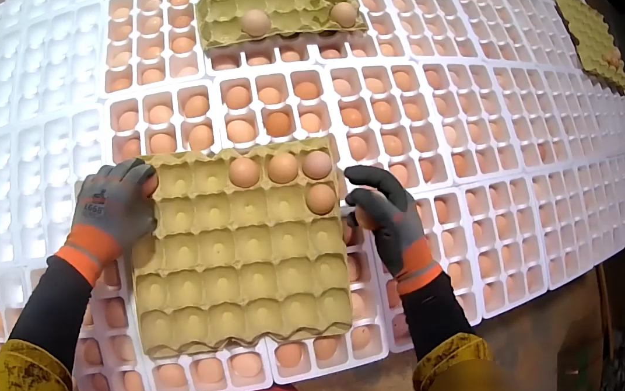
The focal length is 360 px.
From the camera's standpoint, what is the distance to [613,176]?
0.742 meters

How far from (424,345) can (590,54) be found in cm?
99.8

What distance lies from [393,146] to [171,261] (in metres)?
0.399

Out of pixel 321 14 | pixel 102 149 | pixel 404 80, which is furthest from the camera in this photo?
pixel 404 80

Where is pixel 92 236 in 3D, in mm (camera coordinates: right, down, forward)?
(-249, 43, 351)

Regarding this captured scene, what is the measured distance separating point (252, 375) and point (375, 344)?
20.5cm

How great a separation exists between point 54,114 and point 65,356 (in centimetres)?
40.9

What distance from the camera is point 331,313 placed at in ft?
1.638

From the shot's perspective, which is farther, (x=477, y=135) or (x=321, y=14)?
(x=477, y=135)

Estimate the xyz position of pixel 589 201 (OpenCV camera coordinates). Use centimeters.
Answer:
(68.9, 0.2, 69.7)

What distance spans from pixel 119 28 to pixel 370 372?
1.477m

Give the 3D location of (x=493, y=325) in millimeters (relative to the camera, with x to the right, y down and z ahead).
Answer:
(1002, 691, 1694)

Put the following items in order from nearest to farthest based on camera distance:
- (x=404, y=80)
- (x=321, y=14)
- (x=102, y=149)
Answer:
(x=102, y=149), (x=321, y=14), (x=404, y=80)

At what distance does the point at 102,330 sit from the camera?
447 mm

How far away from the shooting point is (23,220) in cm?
44.3

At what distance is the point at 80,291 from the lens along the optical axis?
32.7cm

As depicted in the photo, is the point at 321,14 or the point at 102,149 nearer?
the point at 102,149

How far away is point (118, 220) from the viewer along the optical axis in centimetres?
37.3

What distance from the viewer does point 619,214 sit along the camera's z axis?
2.390ft

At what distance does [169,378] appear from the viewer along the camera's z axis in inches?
18.41

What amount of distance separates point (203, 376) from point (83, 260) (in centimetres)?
27.3

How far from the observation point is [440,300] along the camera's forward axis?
1.247 feet

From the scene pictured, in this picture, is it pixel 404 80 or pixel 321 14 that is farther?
pixel 404 80
